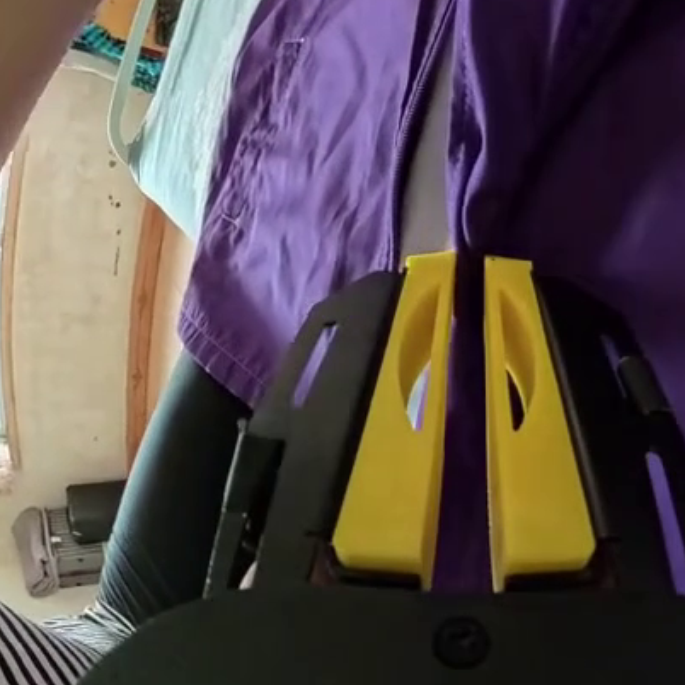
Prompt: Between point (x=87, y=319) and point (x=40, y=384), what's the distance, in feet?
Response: 1.8 ft.

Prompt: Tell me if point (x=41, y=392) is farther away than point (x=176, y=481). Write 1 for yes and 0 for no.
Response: 1

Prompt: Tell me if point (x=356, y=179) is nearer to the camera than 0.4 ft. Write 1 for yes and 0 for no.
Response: 0

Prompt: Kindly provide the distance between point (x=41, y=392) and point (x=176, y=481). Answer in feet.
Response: 10.4 ft.

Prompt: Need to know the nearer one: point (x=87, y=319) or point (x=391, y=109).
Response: Point (x=391, y=109).

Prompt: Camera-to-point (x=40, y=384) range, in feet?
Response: 9.6 ft.

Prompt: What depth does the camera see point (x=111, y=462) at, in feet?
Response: 11.1 ft.

